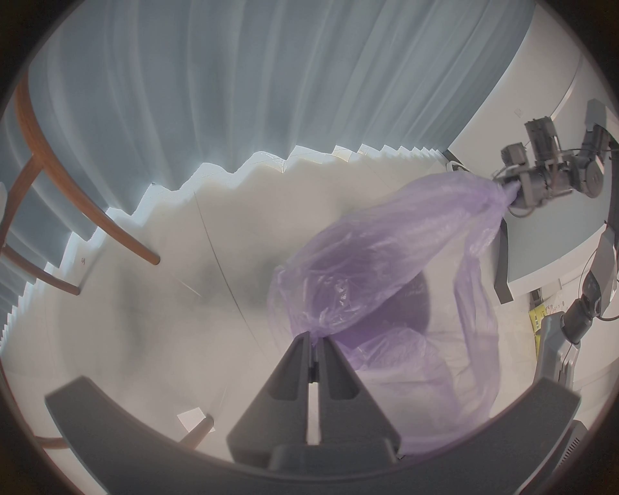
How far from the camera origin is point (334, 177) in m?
0.683

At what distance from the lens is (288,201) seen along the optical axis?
562 millimetres

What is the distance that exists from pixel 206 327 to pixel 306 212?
0.446m

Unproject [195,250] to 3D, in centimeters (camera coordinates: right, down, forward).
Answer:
(-31.3, 0.7, 40.9)

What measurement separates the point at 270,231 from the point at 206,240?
188 millimetres

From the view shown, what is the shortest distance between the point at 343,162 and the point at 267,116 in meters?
0.422

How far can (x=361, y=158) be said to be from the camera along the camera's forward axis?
2.713 feet

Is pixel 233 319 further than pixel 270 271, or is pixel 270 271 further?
pixel 270 271

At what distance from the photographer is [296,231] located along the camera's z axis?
20.28 inches

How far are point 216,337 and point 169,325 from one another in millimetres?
126

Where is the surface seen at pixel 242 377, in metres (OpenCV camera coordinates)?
(-0.150, 0.293, 0.306)

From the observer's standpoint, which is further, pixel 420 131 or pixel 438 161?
pixel 438 161

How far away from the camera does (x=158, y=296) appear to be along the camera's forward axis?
13.00 inches

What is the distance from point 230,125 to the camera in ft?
1.190

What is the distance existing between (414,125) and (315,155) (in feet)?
2.390

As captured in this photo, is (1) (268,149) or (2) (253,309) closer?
(2) (253,309)

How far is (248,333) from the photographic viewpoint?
1.171 ft

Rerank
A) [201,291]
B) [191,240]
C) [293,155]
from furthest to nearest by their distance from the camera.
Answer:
[293,155] → [191,240] → [201,291]

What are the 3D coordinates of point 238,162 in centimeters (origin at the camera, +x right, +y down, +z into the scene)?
(-24.1, -29.3, 51.1)

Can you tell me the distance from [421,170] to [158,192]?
1480 mm

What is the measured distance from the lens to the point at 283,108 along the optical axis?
445 mm

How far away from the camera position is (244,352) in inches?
13.17

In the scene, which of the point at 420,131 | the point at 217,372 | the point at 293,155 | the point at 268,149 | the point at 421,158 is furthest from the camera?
the point at 421,158
